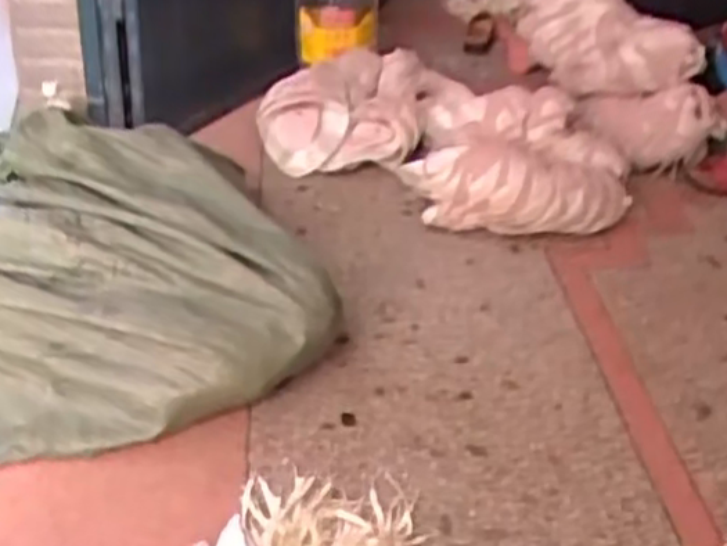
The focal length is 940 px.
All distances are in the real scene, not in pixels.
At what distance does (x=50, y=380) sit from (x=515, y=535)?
2.131ft

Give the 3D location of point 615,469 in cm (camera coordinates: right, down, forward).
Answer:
(34.2, 26.6, 129.2)

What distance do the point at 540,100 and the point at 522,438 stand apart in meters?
0.95

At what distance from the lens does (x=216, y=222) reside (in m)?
1.38

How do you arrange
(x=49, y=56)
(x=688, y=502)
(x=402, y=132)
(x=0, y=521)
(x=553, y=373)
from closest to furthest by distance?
(x=0, y=521), (x=688, y=502), (x=553, y=373), (x=49, y=56), (x=402, y=132)

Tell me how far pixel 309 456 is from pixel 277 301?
0.22 metres

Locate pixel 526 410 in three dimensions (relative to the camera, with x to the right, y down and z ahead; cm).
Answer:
(24.2, 20.4, 140.4)

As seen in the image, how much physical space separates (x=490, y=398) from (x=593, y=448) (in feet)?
0.55

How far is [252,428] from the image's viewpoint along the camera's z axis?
128.2 cm

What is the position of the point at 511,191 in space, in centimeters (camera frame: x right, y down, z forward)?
(28.8, -15.8, 184.2)

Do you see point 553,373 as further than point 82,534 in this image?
Yes

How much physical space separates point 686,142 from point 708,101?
0.12 meters

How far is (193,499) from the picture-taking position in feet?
3.83

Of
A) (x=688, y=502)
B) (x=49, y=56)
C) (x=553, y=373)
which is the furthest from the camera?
(x=49, y=56)

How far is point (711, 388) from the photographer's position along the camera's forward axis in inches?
58.77

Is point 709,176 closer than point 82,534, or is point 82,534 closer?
point 82,534

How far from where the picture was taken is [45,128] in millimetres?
1470

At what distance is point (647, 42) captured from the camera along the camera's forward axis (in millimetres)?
2166

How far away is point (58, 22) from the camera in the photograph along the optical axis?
70.80 inches

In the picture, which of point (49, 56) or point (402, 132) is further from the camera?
point (402, 132)

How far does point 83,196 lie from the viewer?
1.40 metres

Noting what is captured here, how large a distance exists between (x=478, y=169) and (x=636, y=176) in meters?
0.41

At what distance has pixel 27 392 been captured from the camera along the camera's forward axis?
1280 mm
